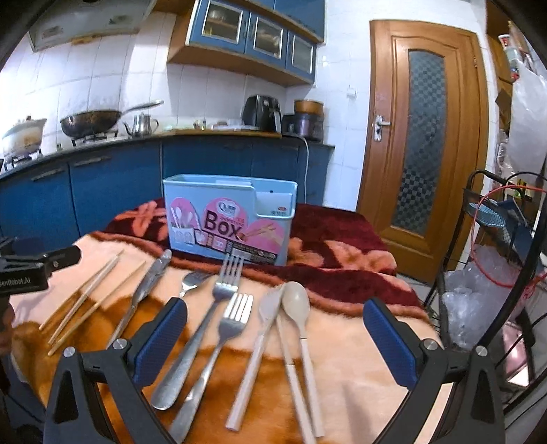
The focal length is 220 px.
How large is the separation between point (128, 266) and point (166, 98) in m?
1.245

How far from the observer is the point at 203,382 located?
12.0 cm

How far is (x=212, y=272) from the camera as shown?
0.259m

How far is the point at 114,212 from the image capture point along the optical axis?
2.138 ft

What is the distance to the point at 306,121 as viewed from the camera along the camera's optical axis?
55.33 inches

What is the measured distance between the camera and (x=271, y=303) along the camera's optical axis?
0.205 m

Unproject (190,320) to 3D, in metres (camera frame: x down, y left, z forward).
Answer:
(0.094, 0.081, 0.180)

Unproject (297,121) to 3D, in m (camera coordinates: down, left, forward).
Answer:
(-0.732, -0.170, 1.428)

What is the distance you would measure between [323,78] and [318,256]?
1695mm

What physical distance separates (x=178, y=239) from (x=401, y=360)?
315mm

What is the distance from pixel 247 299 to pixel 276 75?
5.474 feet

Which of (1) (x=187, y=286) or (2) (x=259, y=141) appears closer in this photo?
(1) (x=187, y=286)

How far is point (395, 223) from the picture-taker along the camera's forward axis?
1.291 meters

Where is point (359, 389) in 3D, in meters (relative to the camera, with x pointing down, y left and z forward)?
(0.129, -0.068, 0.118)

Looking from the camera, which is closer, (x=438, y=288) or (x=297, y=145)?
(x=438, y=288)

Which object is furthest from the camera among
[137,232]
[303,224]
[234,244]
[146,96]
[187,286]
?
[146,96]

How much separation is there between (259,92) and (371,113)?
88.6 cm

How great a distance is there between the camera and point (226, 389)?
0.118 metres

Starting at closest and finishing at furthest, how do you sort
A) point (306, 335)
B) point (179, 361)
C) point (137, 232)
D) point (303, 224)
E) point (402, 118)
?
point (179, 361)
point (306, 335)
point (137, 232)
point (303, 224)
point (402, 118)

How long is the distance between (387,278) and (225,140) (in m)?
0.881

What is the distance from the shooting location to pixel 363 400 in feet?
0.353

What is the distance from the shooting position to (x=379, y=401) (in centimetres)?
10.4

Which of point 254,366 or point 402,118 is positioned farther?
point 402,118
